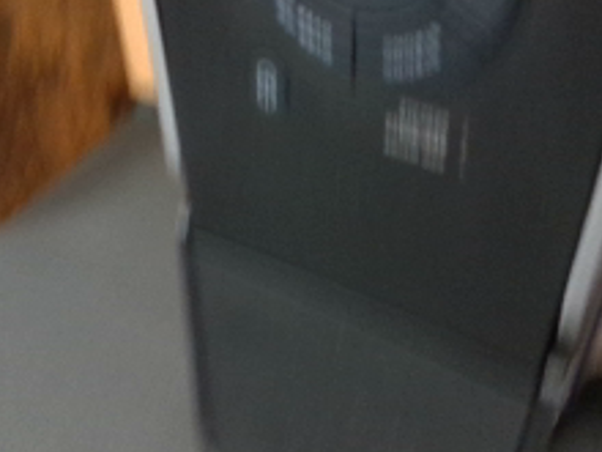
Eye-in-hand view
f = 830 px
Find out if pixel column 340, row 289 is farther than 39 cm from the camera No
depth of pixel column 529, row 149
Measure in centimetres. 17.7 cm
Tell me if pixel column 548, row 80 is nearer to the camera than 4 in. No
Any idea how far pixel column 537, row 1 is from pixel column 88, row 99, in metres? 0.554 m
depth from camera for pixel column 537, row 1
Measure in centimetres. 15.5 cm
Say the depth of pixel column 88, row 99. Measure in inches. 26.1 in
